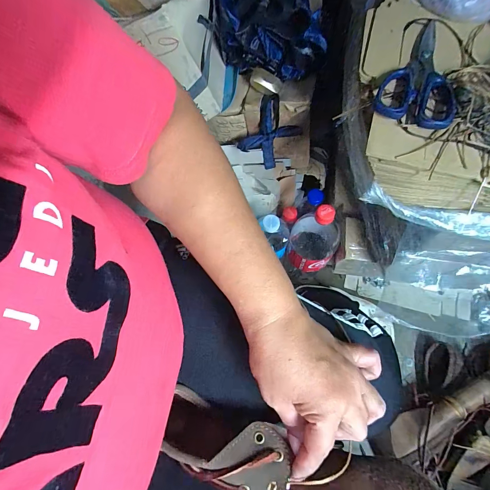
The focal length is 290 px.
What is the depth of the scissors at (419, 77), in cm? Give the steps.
Edges: (432, 19), (433, 130)
Actual size across the line of sight ≈ 13.0 cm
Size in the image = √((433 − 432)² + (130 − 19)²) = 111 px
Depth = focal length × actual size / size in the image = 290 × 13.0 / 111 = 34.0 cm
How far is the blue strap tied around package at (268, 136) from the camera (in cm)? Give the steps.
Edges: (278, 96), (239, 149)
Actual size across the line of sight ≈ 11.5 cm
Size in the image = √((278 − 239)² + (149 − 96)²) = 66 px
Depth = focal length × actual size / size in the image = 290 × 11.5 / 66 = 50.5 cm
